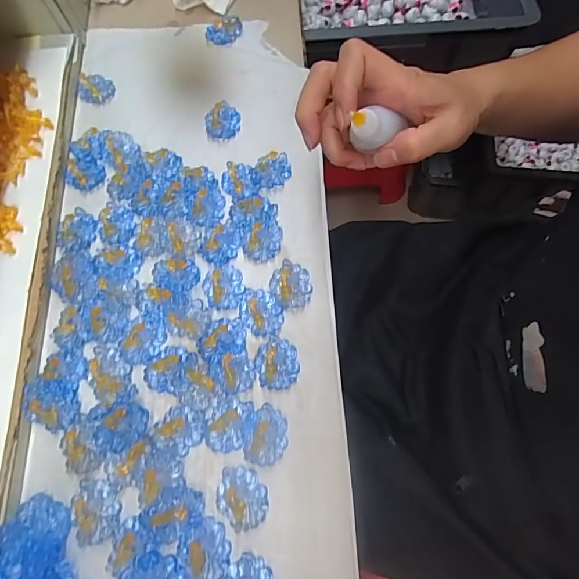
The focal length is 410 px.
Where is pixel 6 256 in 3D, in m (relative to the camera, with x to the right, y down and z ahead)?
(-0.216, -0.025, 0.310)

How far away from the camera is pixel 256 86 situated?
0.378m

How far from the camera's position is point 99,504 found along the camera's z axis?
0.267 metres

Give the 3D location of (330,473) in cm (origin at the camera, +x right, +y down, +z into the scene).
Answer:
(2.7, 12.1, 27.1)

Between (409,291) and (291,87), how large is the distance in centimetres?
22.0

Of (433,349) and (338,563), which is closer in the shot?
(338,563)

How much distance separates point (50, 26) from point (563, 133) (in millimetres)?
469

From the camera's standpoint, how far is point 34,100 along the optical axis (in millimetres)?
357

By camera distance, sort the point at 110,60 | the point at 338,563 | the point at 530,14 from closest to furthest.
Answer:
1. the point at 338,563
2. the point at 110,60
3. the point at 530,14

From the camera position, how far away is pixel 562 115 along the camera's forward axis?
0.319 meters

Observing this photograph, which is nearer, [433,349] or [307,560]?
[307,560]

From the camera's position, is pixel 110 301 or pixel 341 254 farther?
pixel 341 254

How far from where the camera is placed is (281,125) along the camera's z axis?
364mm

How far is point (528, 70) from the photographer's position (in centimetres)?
29.2

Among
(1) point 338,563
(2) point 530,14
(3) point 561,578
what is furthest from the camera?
(2) point 530,14

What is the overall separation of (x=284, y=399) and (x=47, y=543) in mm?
171

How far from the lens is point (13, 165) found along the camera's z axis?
333 mm

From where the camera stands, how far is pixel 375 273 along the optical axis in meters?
0.403

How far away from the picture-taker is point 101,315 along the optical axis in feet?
0.981

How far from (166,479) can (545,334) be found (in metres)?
0.256

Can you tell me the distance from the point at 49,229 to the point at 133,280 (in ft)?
0.266

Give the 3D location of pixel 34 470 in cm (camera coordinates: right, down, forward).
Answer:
(-17.0, 12.1, 27.4)

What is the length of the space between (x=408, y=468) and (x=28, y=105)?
0.451 metres
